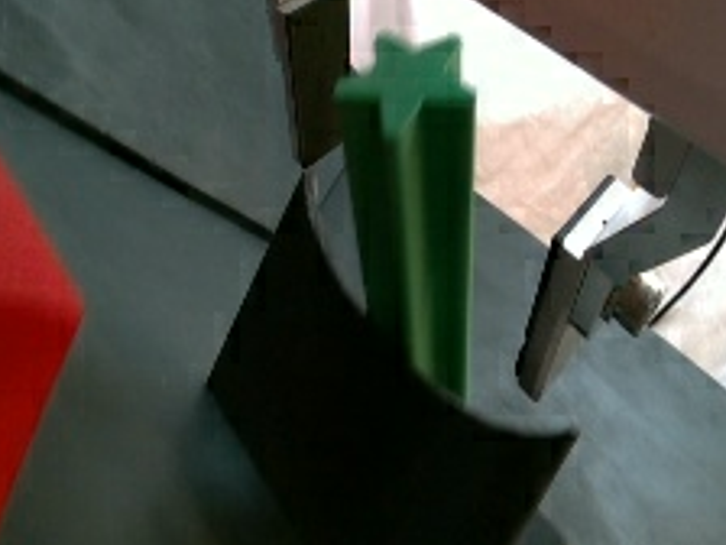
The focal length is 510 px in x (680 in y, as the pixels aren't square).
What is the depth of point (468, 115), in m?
0.118
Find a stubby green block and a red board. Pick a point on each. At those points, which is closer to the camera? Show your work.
Stubby green block: at (409, 121), depth ~ 11.5 cm
Red board: at (30, 309), depth ~ 6.8 cm
Depths: 6.8 < 11.5
Answer: red board
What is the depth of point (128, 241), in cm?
25.5
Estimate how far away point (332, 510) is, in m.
0.163
